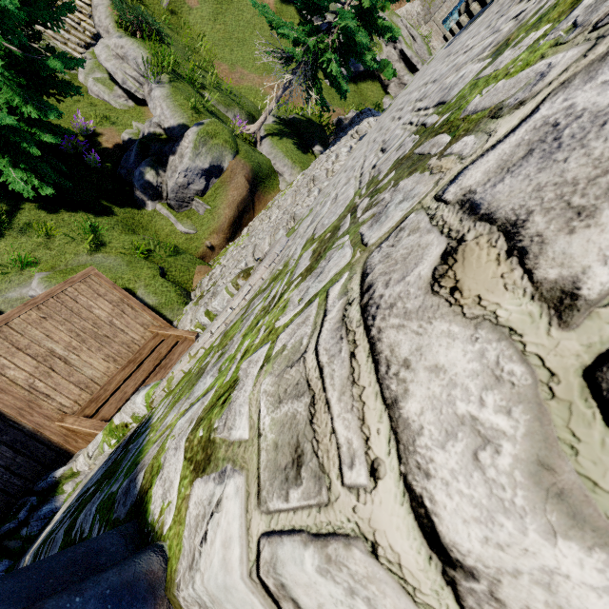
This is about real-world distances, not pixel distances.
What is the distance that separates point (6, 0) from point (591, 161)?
30.1ft

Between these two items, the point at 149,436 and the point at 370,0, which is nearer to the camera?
the point at 149,436

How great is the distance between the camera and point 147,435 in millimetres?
2244

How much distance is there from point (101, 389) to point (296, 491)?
20.3 ft

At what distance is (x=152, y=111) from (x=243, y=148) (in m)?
3.25

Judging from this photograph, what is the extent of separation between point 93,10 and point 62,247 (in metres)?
12.3

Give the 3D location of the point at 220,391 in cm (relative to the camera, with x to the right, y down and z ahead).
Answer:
(-39, 40, 139)

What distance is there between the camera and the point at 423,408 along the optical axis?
21.5 inches

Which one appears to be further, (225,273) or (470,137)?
(225,273)

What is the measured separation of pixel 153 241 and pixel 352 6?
1155 centimetres

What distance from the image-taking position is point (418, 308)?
0.64 m

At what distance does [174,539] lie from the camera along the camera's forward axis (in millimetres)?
1026

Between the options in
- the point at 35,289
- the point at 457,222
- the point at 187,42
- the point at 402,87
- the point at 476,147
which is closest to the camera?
the point at 457,222

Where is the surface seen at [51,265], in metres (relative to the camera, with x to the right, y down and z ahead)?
(-6.76, -1.06, 8.15)

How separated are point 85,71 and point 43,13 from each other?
7553 millimetres

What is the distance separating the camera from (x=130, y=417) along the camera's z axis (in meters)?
3.53

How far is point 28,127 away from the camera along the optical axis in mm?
7430

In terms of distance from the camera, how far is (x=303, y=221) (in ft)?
17.4

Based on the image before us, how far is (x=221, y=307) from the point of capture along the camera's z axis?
21.4 ft

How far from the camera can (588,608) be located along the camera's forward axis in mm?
375

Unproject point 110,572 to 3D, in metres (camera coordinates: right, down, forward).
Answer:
(-0.59, 0.81, 0.92)

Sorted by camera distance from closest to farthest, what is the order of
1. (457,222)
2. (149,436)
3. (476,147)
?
(457,222) → (476,147) → (149,436)

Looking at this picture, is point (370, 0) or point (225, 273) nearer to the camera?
point (225, 273)
